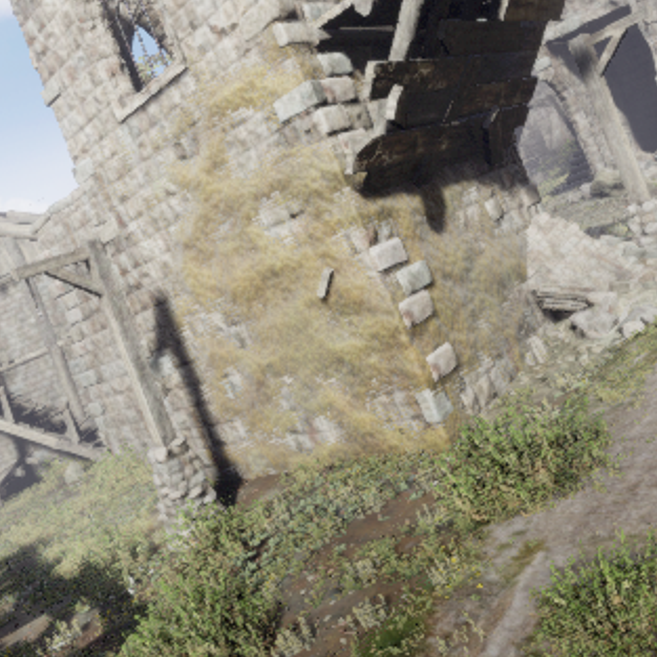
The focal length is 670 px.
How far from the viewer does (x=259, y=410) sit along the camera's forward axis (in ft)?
38.8

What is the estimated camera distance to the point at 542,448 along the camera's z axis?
7.85 metres

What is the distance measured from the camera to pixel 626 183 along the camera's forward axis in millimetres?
13998

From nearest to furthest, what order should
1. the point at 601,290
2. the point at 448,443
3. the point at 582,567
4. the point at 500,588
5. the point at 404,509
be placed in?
the point at 582,567 → the point at 500,588 → the point at 404,509 → the point at 448,443 → the point at 601,290

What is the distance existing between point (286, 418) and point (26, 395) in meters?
15.5

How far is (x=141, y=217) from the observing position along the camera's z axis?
12.1 meters

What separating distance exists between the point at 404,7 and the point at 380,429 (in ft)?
19.5

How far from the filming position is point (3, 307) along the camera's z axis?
23034 mm

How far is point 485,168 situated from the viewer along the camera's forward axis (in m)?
12.5

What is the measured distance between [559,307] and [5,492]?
1855 centimetres

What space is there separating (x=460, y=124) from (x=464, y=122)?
5.7 inches

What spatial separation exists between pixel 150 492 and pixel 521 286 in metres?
8.97

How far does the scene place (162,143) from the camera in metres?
11.1

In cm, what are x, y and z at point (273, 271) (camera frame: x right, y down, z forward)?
(-89, -93, 1056)

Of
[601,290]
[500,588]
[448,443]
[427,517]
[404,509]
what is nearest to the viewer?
[500,588]

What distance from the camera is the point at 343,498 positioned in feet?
31.8

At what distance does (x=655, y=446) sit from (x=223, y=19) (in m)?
7.85

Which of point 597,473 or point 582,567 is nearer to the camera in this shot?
point 582,567

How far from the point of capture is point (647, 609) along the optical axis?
203 inches

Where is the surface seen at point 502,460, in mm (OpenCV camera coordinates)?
(1773, 1337, 7377)

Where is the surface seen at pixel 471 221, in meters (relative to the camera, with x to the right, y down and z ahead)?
(2.39, -1.87, 11.65)

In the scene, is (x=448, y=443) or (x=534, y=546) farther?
(x=448, y=443)

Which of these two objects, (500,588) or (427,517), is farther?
(427,517)
